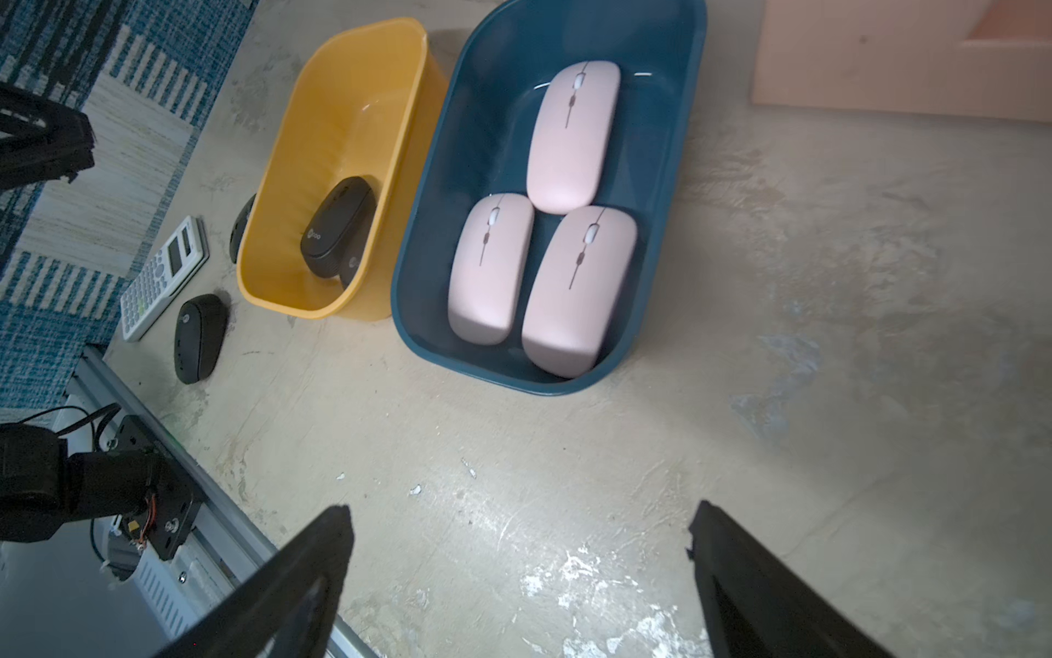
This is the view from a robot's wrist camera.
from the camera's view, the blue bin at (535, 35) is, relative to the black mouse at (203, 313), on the right.
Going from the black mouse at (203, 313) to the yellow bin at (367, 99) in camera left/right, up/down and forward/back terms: 192 mm to the right, 213 mm up and 19 mm back.
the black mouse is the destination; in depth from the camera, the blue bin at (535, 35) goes farther
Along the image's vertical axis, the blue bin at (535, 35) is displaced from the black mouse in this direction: up.
